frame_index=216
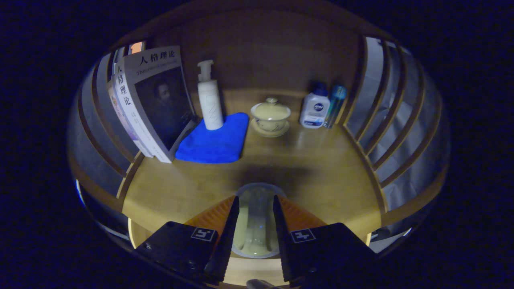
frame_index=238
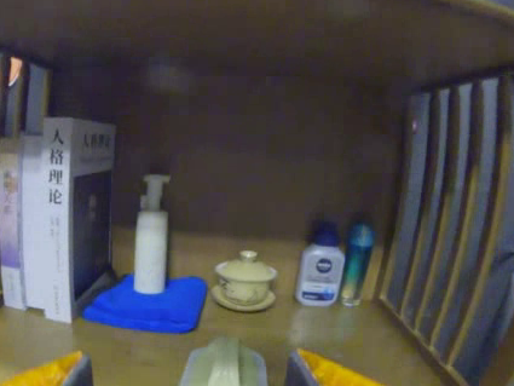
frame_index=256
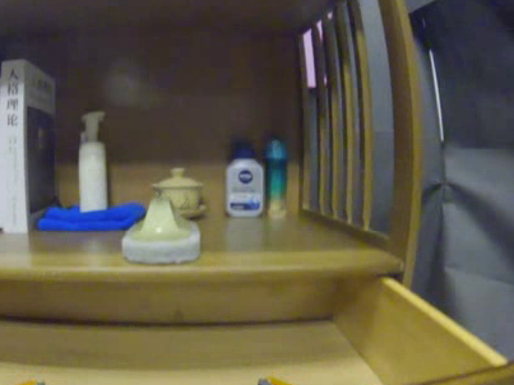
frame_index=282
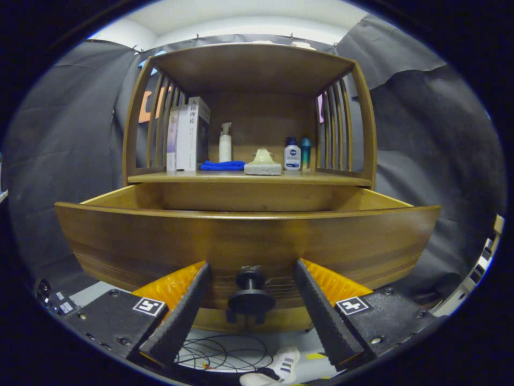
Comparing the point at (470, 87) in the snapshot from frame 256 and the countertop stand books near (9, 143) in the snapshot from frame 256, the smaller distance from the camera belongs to the countertop stand books near (9, 143) in the snapshot from frame 256.
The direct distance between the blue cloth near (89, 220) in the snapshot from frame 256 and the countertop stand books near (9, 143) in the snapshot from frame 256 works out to 16.5 cm.
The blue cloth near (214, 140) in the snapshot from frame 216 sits 24.3 cm from the camera.
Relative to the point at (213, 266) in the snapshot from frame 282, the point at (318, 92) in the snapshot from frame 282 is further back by 38.6 cm.
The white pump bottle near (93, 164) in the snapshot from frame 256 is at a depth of 60.5 cm.
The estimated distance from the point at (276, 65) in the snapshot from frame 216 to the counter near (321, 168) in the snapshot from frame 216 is 25.3 cm.
